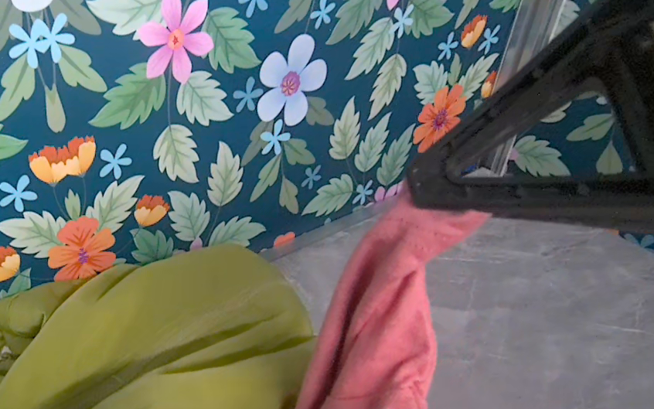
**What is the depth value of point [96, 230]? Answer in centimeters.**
Around 46.9cm.

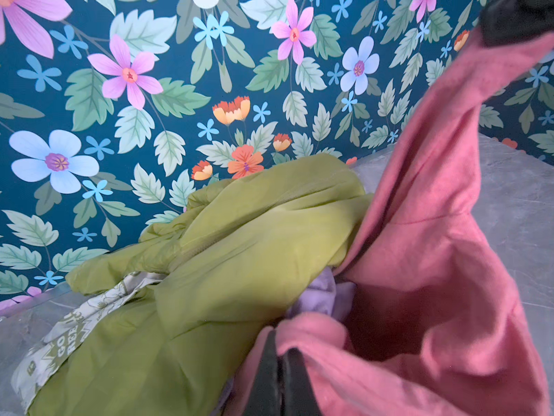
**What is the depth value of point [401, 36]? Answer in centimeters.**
Around 42.8cm.

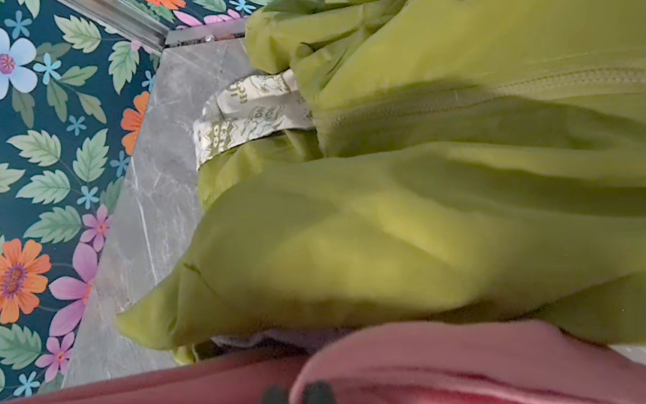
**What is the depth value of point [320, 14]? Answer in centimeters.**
Around 47.2cm.

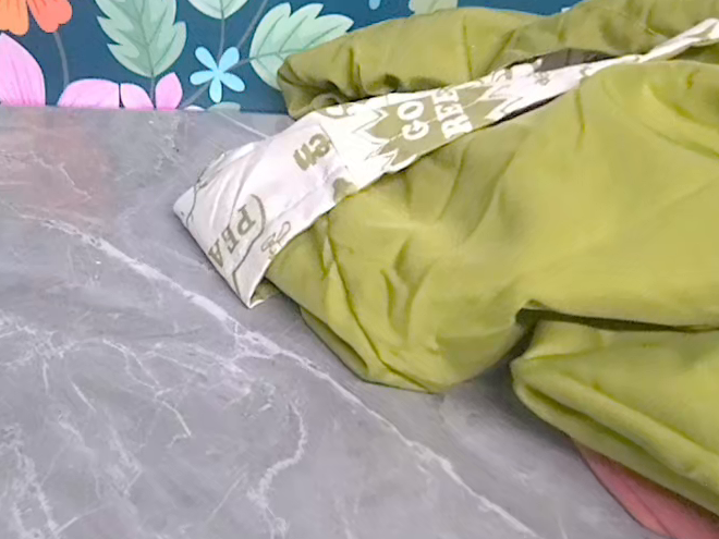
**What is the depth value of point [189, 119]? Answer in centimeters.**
Around 41.0cm.

